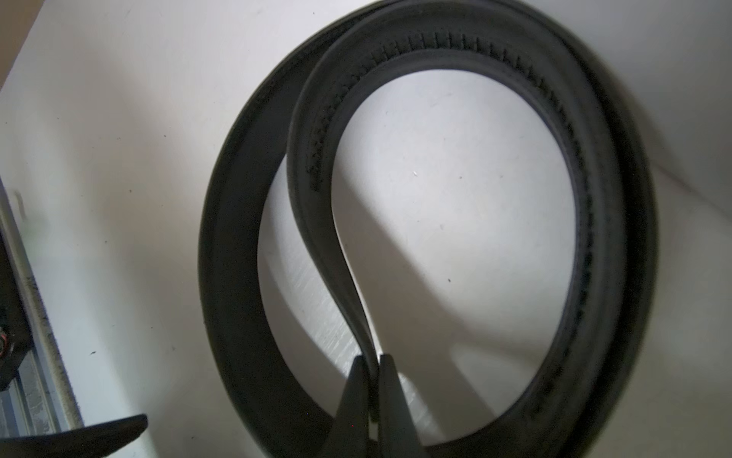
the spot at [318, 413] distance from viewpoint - 0.12 meters
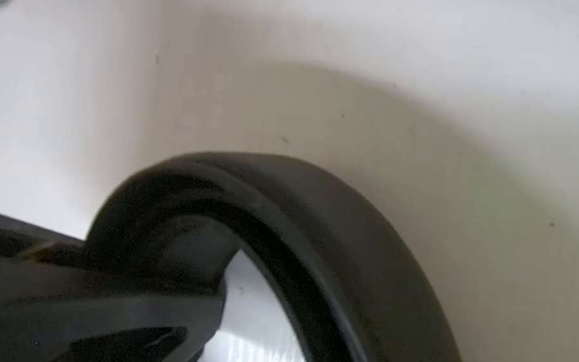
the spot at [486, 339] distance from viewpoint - 0.10 meters
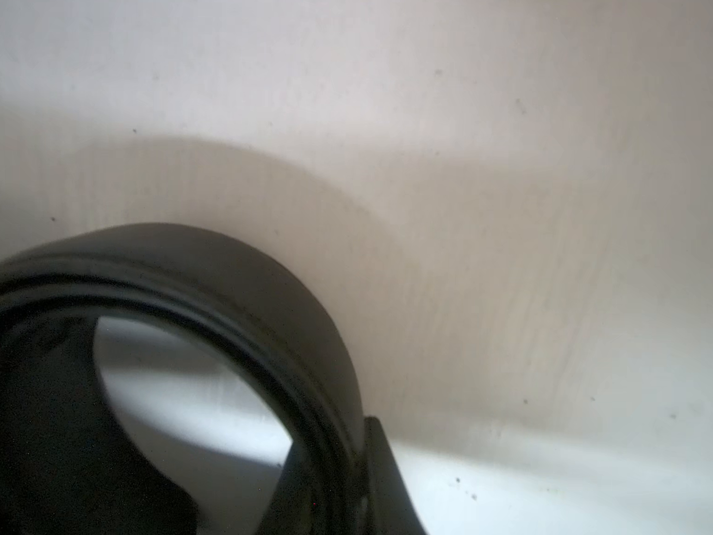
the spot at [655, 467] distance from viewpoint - 0.11 meters
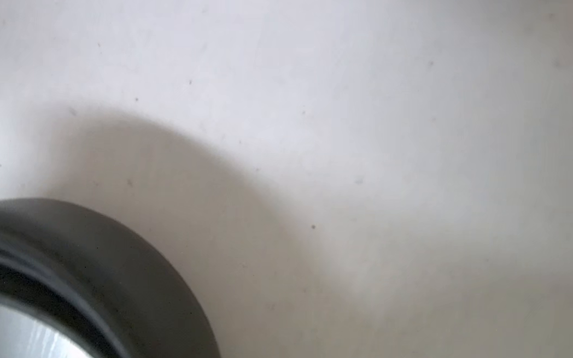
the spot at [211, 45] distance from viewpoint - 0.10 meters
